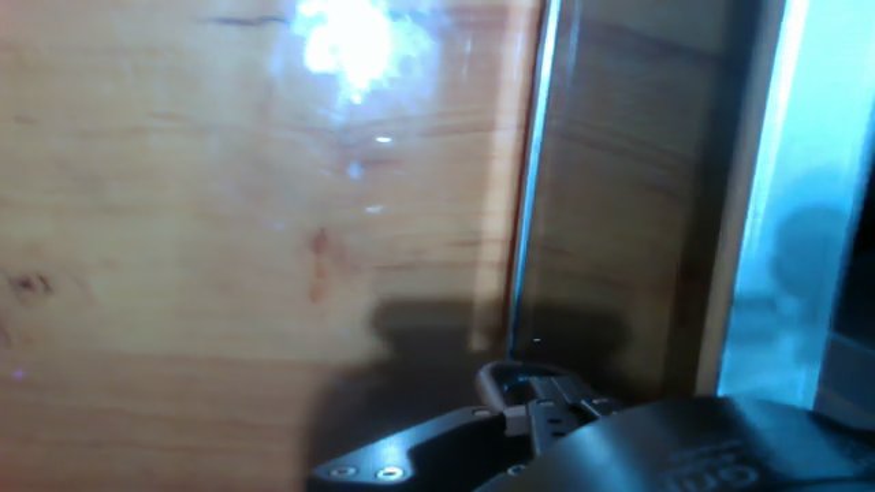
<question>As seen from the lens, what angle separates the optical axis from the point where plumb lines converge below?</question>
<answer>10 deg</answer>
